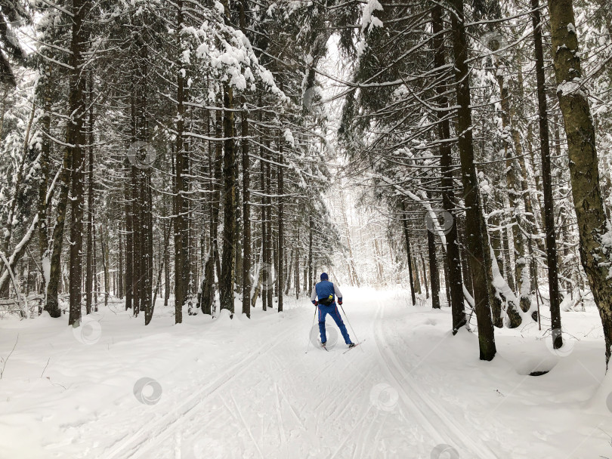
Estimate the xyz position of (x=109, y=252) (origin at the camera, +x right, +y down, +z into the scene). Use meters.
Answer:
(-17.41, 2.04, 27.86)

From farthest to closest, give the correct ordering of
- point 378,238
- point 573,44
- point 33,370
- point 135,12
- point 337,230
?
point 378,238, point 337,230, point 135,12, point 33,370, point 573,44

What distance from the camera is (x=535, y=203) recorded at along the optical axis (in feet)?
53.6

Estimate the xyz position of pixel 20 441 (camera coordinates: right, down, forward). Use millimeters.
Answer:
(-3169, 2355, 3500)

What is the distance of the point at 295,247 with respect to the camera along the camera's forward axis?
27984 mm

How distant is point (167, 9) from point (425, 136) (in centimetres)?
900

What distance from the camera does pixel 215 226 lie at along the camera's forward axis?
14.2 metres

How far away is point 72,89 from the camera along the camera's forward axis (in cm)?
1002

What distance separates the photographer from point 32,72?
12438 mm

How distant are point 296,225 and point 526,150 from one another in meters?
12.4

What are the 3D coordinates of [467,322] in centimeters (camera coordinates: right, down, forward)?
(439, 254, 858)

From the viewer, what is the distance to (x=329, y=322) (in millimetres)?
14625

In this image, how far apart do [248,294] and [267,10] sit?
37.4 ft

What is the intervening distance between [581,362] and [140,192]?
509 inches

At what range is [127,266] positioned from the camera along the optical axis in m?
17.7

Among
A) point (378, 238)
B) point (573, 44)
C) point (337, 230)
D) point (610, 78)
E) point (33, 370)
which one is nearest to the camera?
point (573, 44)

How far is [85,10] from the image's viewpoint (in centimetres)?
968

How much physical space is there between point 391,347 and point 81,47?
13.3 metres

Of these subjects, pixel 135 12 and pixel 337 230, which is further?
pixel 337 230

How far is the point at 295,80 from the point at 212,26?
556cm

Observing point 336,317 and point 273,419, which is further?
point 336,317

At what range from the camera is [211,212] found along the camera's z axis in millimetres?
15984

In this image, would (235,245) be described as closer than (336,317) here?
No
